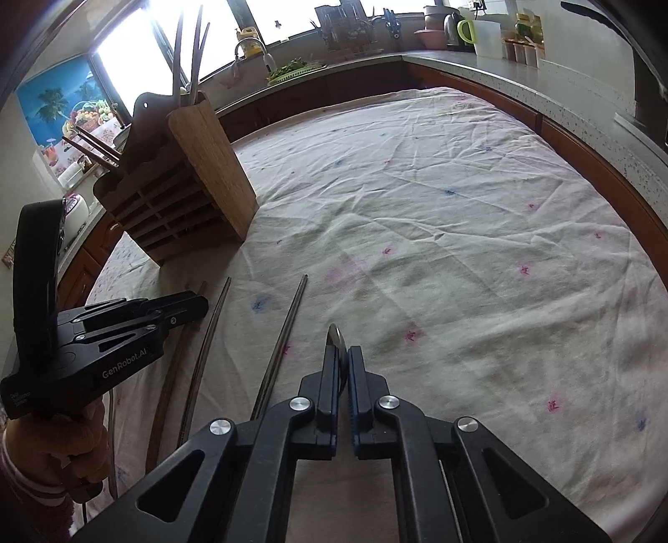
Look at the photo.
which is nearer, the point at (469,289) or the point at (288,431)
Answer in JSON.
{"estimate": "point at (288,431)"}

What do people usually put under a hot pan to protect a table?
A trivet or heatproof mat

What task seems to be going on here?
Someone seems to be using handheld grippers to pick up thin sticks from the table and put them in the wooden holder.

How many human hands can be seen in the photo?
One human hand can be seen.

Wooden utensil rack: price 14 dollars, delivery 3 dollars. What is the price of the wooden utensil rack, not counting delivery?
14 dollars

Can you see whether the point at (330,298) or the spot at (334,336) is farther from the camera? Answer in JSON.
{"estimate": "point at (330,298)"}

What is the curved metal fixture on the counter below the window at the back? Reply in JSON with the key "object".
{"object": "faucet"}

Determine whether the dotted tablecloth at (459,250) is positioned at a distance of less than 10 inches from the camera. Answer in JSON.
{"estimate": true}

